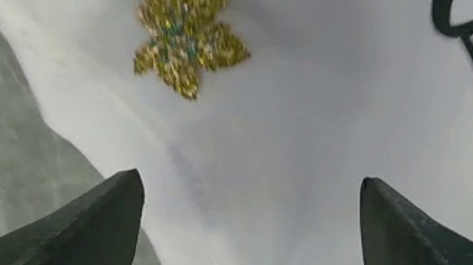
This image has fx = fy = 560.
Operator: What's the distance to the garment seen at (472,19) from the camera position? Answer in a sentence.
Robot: Measured from the camera, the garment is 8.1 inches away.
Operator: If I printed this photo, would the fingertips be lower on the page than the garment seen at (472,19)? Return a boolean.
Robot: True.
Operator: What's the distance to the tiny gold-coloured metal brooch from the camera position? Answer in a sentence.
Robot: Measured from the camera, the tiny gold-coloured metal brooch is 8.1 inches away.
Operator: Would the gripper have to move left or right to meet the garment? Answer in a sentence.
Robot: Measured against the claw, the garment lies right.
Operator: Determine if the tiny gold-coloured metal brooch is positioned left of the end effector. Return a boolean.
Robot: True
